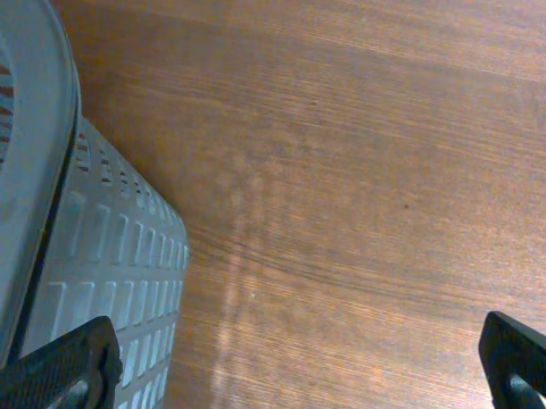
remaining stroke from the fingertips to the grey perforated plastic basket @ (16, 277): 0.8 in
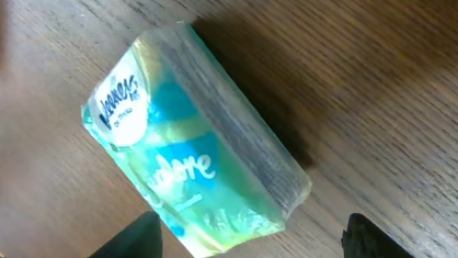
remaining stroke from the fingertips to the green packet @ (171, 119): 0.9 in
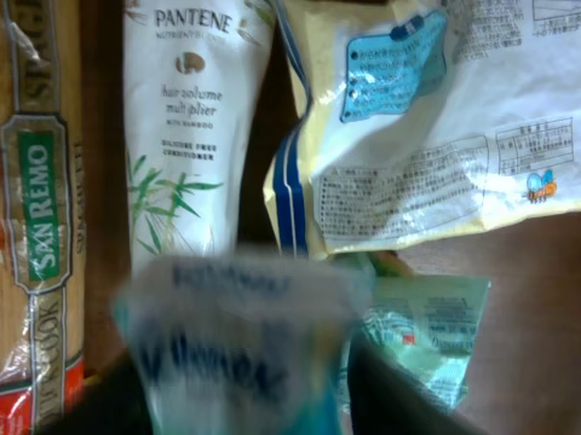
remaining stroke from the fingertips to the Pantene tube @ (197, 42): 3.8 in
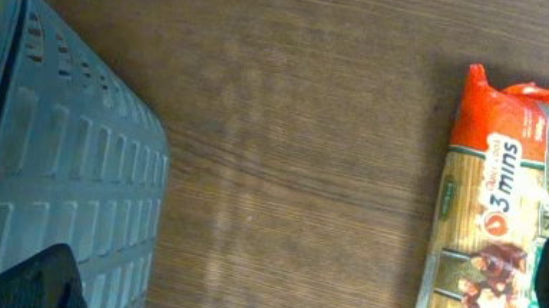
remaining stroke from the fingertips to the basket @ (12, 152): 2.2 in
